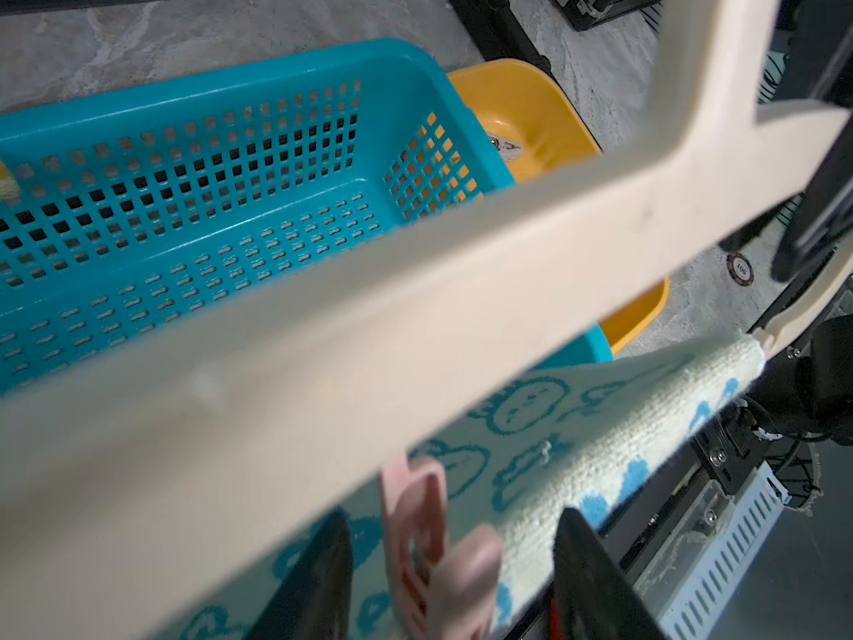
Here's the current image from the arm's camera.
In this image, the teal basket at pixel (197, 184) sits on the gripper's left.
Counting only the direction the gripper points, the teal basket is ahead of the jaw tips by 0.211 m.
